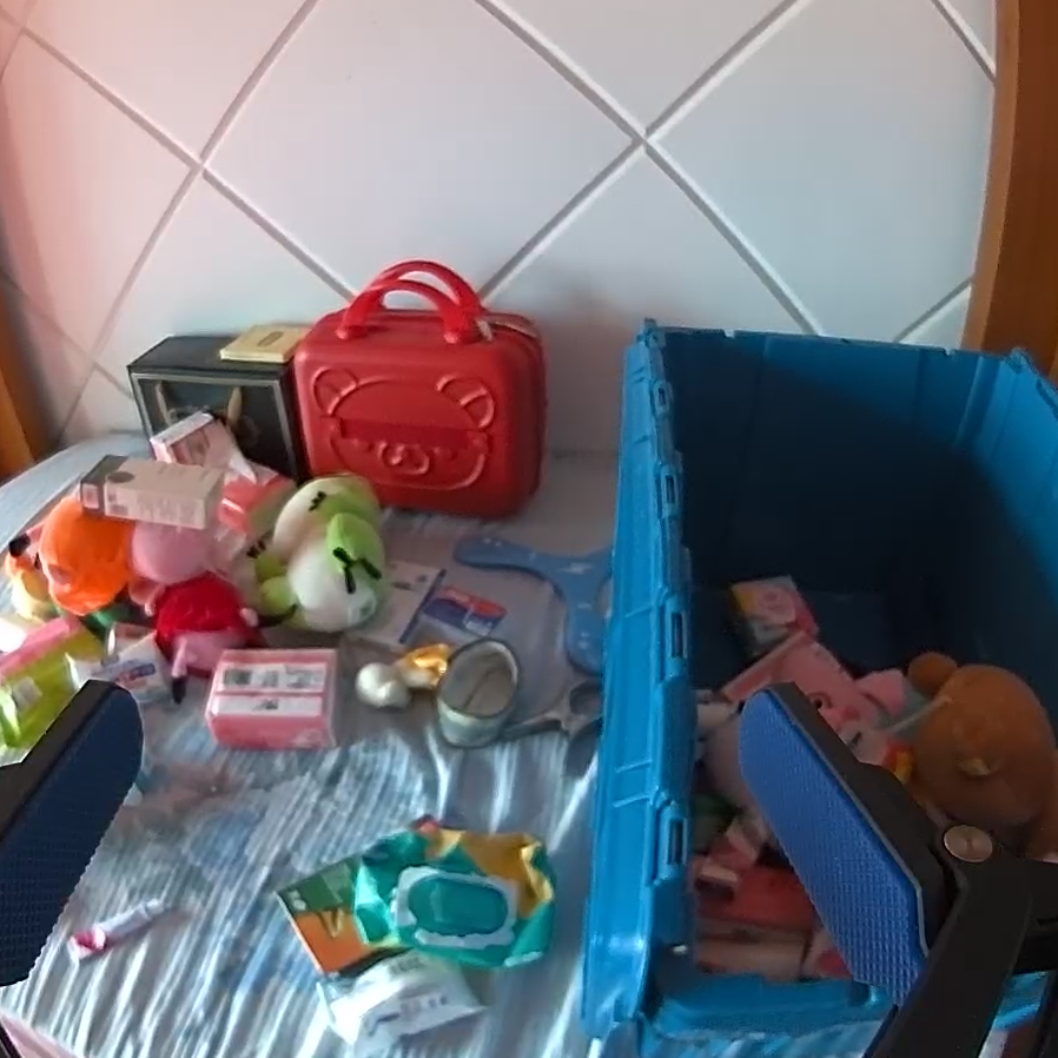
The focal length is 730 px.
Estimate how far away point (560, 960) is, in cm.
41.2
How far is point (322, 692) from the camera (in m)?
0.589
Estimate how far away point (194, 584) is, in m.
0.657
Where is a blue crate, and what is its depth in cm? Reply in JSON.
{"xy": [937, 496], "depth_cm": 61.6}
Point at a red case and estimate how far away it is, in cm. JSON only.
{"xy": [427, 401], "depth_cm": 76.6}
